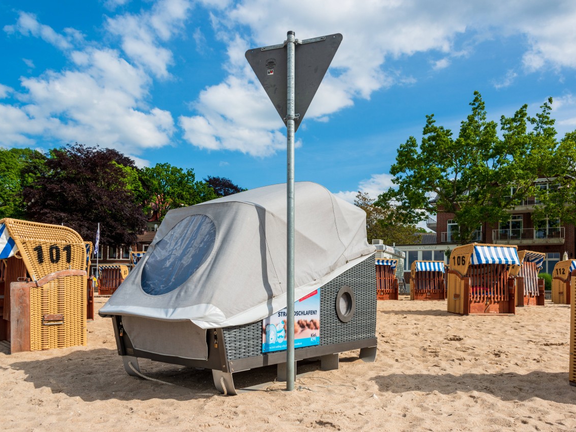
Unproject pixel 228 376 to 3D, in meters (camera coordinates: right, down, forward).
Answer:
(-0.54, 1.45, 4.62)

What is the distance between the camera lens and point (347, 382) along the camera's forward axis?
17.7 feet

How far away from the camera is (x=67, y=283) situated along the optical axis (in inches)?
325

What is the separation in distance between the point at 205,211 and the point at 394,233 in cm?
4554

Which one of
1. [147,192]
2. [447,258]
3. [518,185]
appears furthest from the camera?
[147,192]

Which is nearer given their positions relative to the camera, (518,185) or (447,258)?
(518,185)

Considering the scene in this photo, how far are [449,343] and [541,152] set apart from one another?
96.0 ft

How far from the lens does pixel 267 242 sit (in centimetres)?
514

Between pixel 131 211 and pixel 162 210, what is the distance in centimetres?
1428

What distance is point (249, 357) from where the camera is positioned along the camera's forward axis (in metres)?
4.74

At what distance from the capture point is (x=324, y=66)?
4833 mm

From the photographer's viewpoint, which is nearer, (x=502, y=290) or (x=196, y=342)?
(x=196, y=342)

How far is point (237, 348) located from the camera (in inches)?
183

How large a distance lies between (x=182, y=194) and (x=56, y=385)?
50937 mm

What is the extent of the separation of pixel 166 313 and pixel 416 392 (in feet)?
8.34

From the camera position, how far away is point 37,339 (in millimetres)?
7909

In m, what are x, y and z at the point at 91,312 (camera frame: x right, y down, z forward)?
(-4.59, 2.27, 12.01)

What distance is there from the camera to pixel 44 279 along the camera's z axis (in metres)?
7.94

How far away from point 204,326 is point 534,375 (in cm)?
394

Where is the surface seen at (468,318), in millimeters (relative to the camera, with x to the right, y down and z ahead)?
(4342, 2475, 12116)

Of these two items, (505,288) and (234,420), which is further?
(505,288)

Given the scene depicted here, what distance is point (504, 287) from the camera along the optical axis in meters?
13.7

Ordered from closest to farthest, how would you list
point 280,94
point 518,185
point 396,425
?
point 396,425 → point 280,94 → point 518,185
